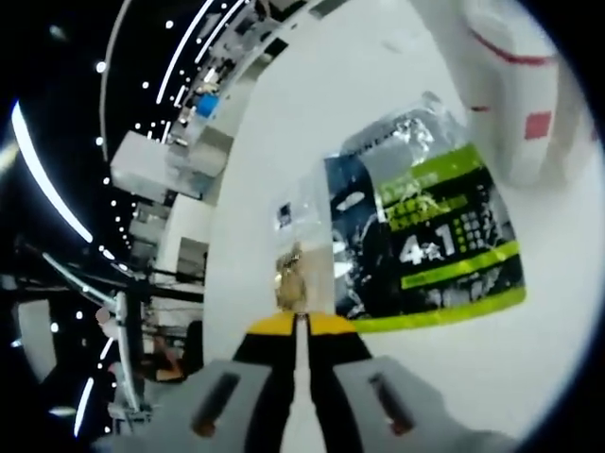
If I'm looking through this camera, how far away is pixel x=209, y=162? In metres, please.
It's 3.007 m away.
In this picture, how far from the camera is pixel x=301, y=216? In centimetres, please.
Estimated at 18.6 cm.
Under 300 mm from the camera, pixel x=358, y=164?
Yes.
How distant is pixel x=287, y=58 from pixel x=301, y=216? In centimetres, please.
56.9 cm
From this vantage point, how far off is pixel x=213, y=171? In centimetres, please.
Maybe 321.6 cm.
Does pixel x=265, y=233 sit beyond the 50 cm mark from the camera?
No.
